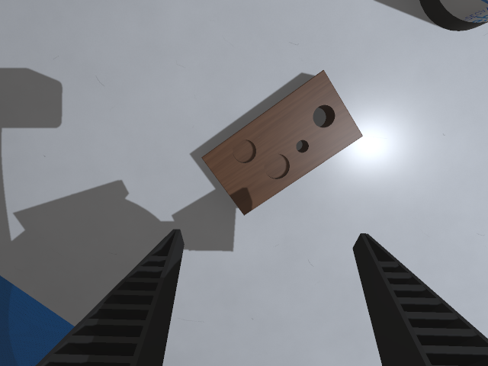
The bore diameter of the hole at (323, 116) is 0.015 metres.
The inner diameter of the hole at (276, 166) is 0.019 metres.
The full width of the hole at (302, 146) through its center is 0.009 metres.
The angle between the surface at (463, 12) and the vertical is 0°.
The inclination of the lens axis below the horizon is 78°.
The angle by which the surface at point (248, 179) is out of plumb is 90°.
